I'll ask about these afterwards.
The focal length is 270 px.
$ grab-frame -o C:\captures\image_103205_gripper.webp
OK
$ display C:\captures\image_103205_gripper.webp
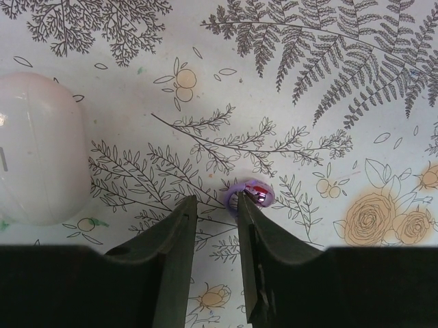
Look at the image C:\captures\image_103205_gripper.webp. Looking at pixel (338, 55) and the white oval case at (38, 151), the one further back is pixel (338, 55).
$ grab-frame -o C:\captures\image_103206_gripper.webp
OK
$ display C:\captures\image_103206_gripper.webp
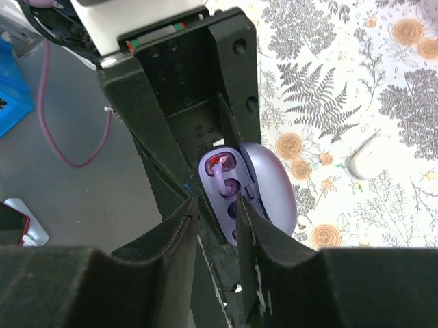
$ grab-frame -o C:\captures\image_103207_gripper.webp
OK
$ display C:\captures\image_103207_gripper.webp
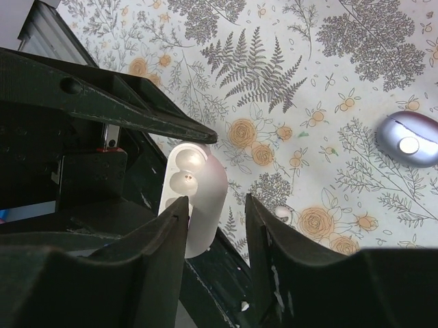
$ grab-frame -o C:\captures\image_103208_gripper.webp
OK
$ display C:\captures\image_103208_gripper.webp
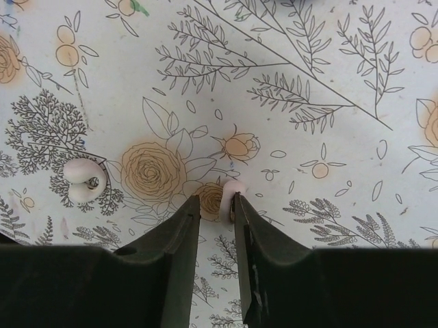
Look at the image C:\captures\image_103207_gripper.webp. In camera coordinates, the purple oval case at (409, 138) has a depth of 25.7 cm.
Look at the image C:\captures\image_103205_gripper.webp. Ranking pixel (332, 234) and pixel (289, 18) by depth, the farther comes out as pixel (332, 234).
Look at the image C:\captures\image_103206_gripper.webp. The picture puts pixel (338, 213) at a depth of 38.9 cm.
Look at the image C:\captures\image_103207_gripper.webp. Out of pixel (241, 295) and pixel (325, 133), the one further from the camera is pixel (241, 295).
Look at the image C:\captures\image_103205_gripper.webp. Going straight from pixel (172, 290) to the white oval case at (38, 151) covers 8.0 cm.
